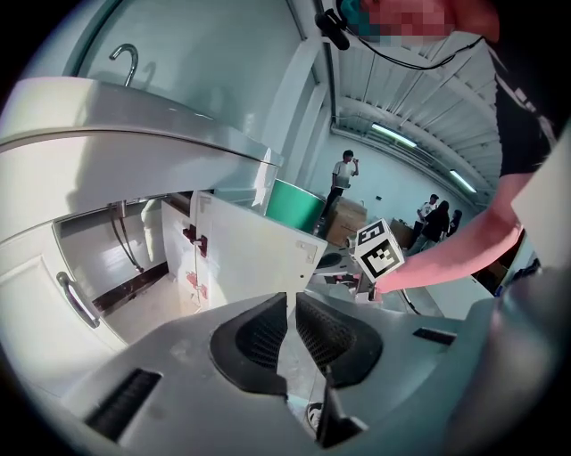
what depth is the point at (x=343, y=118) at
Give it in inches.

109.3 in

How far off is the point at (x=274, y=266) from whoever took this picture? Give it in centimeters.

23.7 cm

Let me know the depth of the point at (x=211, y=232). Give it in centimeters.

27.5 cm

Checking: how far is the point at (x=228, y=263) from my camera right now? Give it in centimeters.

27.7 cm

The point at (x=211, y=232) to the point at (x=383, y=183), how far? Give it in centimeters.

453.9 cm

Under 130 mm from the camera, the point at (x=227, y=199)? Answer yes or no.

no

